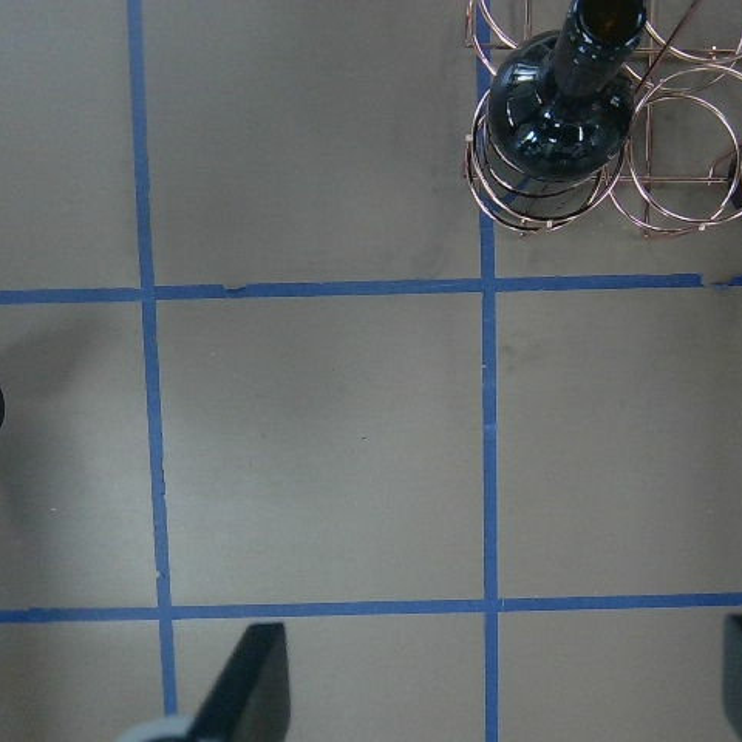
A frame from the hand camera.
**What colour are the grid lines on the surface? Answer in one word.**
Blue

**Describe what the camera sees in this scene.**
The camera looks down at a plain greyish-brown surface marked into a grid with blue lines. At the top right, a dark glass bottle sits in a copper-coloured wire rack made of rings. Blurry dark gripper parts show at the bottom left and the right edge.

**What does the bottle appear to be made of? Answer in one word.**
Glass

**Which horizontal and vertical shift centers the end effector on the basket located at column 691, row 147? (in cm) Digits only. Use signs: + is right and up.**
[15.9, 18.3]

